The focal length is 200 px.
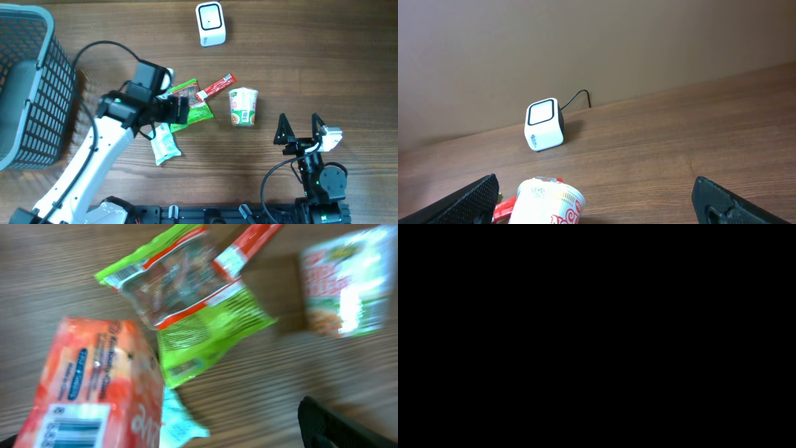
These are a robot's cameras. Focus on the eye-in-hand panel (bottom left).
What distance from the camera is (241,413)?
27.2cm

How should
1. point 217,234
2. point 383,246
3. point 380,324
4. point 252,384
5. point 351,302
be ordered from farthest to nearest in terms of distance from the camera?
point 380,324 → point 252,384 → point 217,234 → point 351,302 → point 383,246

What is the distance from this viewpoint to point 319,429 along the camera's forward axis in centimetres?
7.9

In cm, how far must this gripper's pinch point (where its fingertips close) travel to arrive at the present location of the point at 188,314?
14.1

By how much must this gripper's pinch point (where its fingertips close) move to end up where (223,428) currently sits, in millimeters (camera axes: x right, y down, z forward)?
(33, 89, 174)

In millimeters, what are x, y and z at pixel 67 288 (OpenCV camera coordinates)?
(-151, -55, 227)

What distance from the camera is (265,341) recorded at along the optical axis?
0.270 m

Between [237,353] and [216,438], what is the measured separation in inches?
4.60

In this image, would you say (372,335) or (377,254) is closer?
(377,254)

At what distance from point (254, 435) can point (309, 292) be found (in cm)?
20.3

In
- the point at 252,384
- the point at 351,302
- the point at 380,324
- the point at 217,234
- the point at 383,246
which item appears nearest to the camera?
the point at 383,246

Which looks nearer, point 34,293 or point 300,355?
point 34,293

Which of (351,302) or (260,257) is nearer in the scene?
(351,302)

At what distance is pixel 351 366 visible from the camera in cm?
29.5

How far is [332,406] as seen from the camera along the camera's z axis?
11.59 inches

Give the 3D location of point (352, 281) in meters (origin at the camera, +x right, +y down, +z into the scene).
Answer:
(0.156, -0.057, 0.204)

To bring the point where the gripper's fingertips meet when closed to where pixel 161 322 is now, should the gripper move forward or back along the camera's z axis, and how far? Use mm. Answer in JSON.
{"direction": "forward", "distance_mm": 127}

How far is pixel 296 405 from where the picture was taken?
0.933 feet

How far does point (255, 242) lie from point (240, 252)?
2.4 cm

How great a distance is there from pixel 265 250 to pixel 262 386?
18.0cm

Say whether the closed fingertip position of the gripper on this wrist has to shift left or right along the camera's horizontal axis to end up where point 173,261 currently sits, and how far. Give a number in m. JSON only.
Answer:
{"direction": "left", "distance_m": 0.028}

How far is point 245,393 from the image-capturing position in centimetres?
27.1

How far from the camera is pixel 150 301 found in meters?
0.226

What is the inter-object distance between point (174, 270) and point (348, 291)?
0.612ft

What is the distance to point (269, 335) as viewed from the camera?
0.270 metres

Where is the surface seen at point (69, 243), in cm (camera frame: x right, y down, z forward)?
(-14.7, -10.5, 22.4)

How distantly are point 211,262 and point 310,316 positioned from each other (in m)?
0.149
